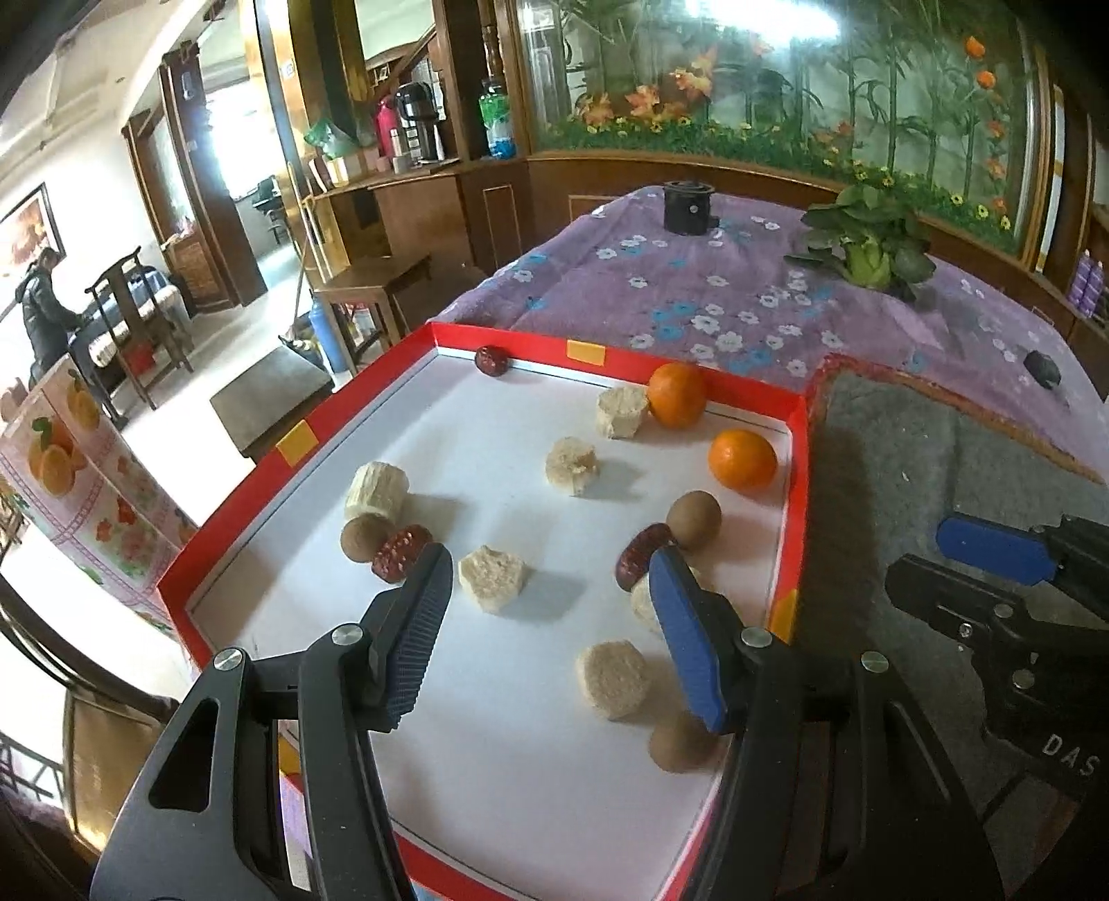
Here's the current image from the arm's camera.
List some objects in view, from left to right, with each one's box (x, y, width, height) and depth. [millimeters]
white tray with red border: [159, 323, 649, 578], 114 mm
wooden stool: [210, 346, 123, 117], 782 mm
wooden stool: [315, 254, 115, 93], 1185 mm
brown longan: [340, 514, 51, 49], 172 mm
dried red date: [372, 525, 61, 59], 166 mm
pink thermos: [376, 96, 25, 63], 1302 mm
purple floral tablecloth: [439, 186, 670, 293], 342 mm
dried red date: [475, 345, 35, 33], 271 mm
dried red date: [615, 523, 60, 69], 157 mm
brown longan: [648, 710, 70, 63], 106 mm
black pot: [663, 181, 56, 55], 435 mm
green leafy vegetable: [786, 184, 149, 117], 308 mm

